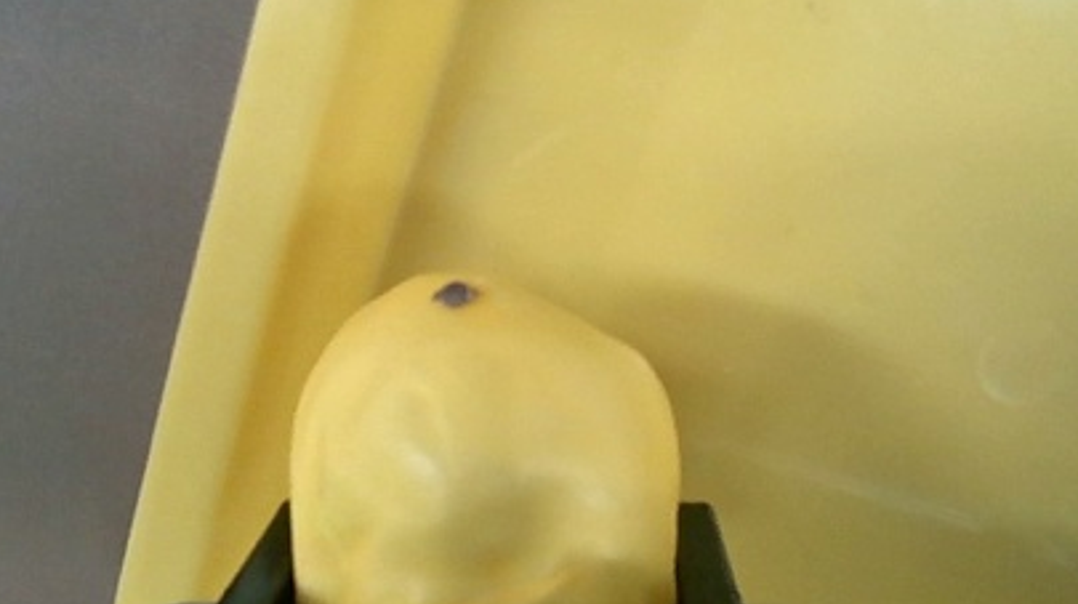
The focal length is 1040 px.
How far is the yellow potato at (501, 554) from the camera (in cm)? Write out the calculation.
Real size: about 5.0 cm
Edge pixels: (294, 554), (674, 554)
Size in pixels = 674 - 294 = 380 px
Depth = focal length * real size / size in pixels = 1040 * 5.0 / 380 = 13.7 cm
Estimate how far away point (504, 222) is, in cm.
19.4
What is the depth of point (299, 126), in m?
0.178
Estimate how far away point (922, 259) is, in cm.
18.1
